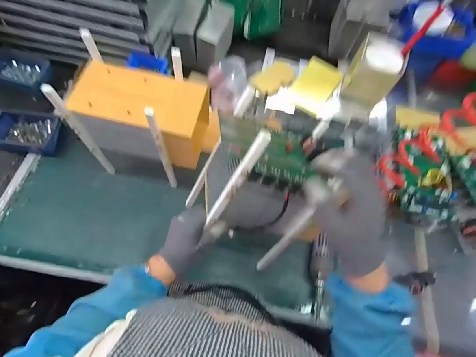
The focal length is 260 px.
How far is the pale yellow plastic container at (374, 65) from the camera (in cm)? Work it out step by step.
Edge pixels: (392, 37), (359, 103)
Real span ≈ 18.6 cm
Apparent span = √((392 - 359)² + (103 - 37)²) = 74 px
Depth = focal length × real span / apparent span = 260 × 18.6 / 74 = 65.4 cm
